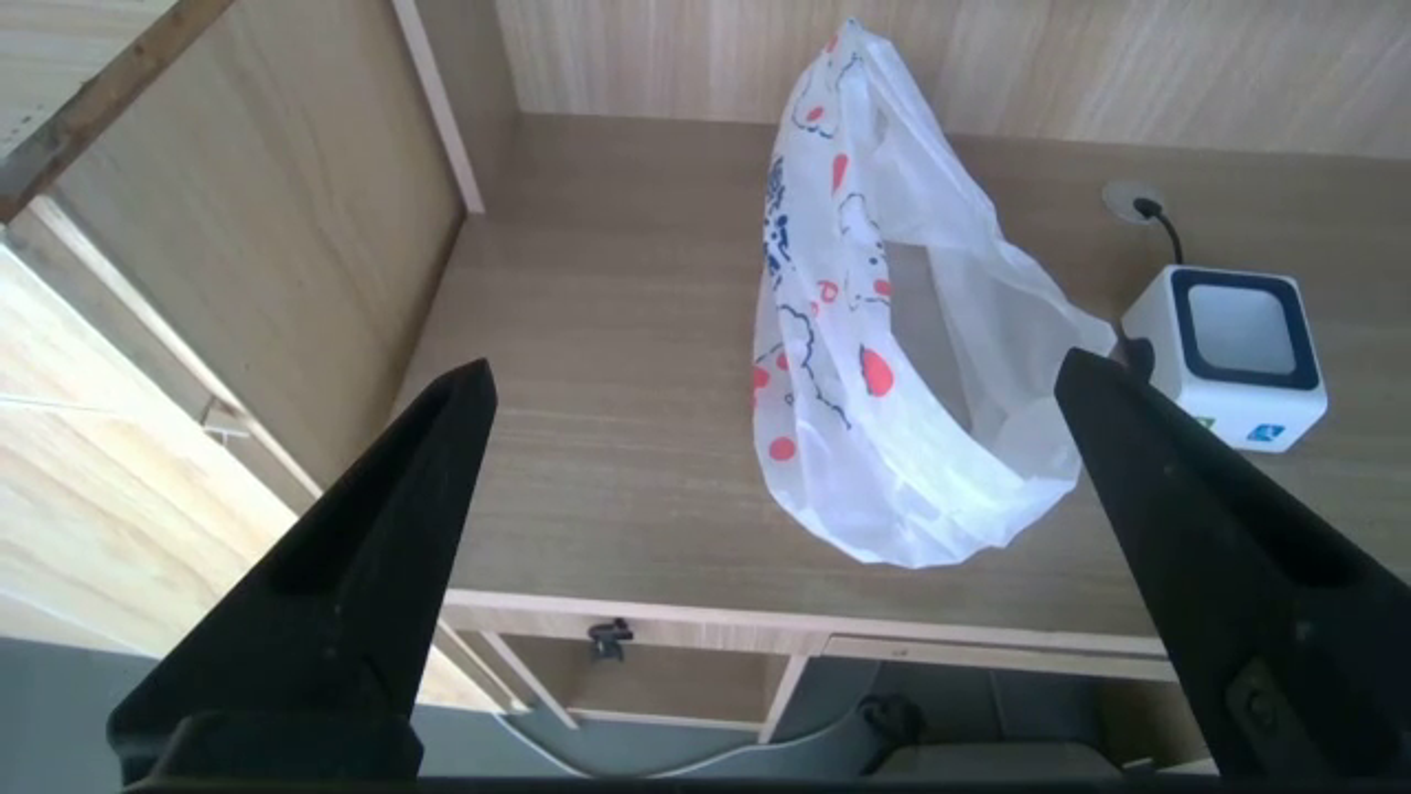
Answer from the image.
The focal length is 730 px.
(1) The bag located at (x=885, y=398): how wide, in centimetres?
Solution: 27.1 cm
